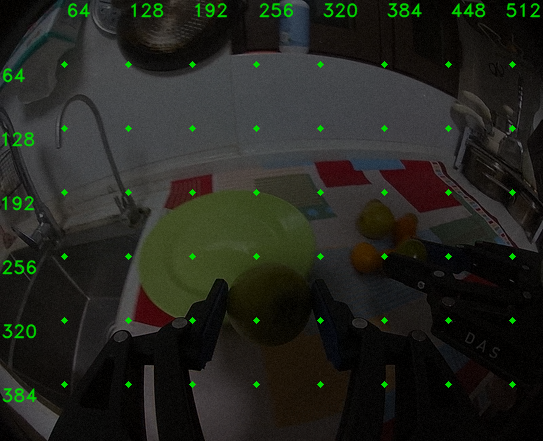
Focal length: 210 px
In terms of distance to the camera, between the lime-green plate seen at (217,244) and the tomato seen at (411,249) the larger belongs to the lime-green plate.
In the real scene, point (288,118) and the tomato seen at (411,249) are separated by 0.341 metres, point to point.
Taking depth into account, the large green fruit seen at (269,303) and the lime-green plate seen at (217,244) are 0.179 metres apart.
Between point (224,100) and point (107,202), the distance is 0.347 metres.
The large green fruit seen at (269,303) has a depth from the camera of 0.098 metres.
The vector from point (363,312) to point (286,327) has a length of 0.127 metres.
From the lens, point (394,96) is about 0.353 metres away.
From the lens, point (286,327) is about 0.101 metres away.
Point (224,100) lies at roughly 0.328 metres from the camera.
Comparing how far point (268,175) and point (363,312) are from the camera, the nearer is point (363,312).
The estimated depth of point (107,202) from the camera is 0.378 metres.
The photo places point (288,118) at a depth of 0.373 metres.
